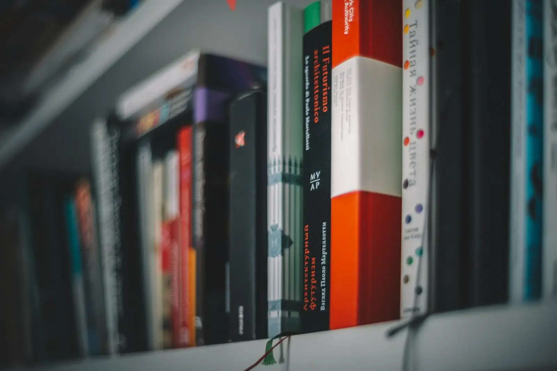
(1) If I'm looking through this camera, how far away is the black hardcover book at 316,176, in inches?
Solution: About 23.1 inches.
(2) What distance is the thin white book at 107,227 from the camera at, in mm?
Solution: About 849 millimetres from the camera.
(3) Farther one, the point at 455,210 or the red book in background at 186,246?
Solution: The red book in background at 186,246 is further away.
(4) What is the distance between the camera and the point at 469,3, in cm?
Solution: The point at 469,3 sits about 51.8 centimetres away.
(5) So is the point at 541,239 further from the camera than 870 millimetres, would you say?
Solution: no
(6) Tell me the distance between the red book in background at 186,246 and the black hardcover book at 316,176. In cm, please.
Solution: 19.7 centimetres
